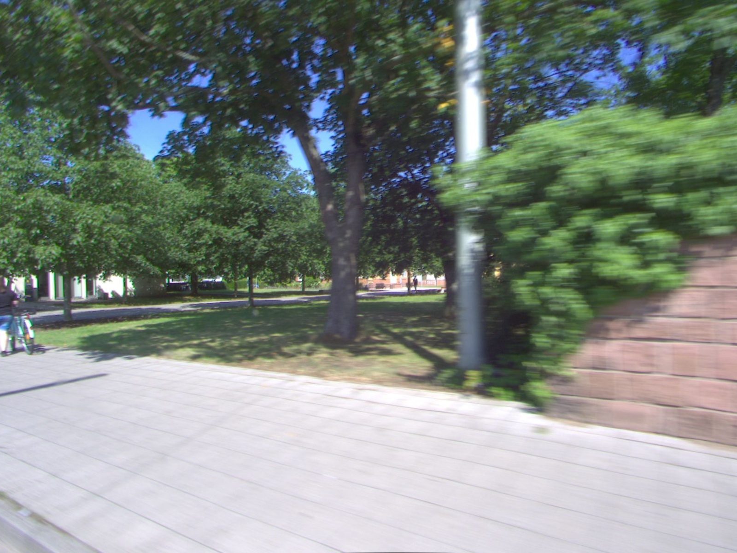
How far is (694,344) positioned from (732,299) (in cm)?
40

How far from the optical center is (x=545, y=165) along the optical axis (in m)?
3.60

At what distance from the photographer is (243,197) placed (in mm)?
22409

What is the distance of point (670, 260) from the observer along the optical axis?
10.9 feet

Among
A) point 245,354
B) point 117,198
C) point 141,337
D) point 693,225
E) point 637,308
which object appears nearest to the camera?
point 693,225

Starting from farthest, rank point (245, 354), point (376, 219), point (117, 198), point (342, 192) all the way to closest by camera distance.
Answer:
point (117, 198) > point (376, 219) > point (342, 192) > point (245, 354)

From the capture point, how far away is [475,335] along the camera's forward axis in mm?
6995

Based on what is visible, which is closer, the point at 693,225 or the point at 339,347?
the point at 693,225

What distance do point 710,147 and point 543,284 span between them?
4.93 ft

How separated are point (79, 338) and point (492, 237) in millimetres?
11480

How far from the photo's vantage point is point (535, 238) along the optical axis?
3.54m

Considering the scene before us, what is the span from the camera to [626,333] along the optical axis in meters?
3.52

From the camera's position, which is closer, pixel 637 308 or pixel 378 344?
pixel 637 308

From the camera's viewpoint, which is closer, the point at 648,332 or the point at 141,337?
the point at 648,332

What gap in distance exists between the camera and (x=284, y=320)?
49.3ft

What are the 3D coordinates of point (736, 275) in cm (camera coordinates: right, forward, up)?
(265, 311, 1)

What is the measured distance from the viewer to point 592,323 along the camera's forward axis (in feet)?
12.1

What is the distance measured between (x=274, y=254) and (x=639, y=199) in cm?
2207

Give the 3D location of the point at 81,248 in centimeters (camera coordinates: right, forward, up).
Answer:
(-967, 1590, 89)

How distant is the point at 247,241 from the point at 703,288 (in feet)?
66.5

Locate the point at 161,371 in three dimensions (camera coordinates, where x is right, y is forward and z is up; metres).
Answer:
(-3.08, 6.93, -1.37)

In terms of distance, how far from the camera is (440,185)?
396 cm

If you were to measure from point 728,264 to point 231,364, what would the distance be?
6528 millimetres
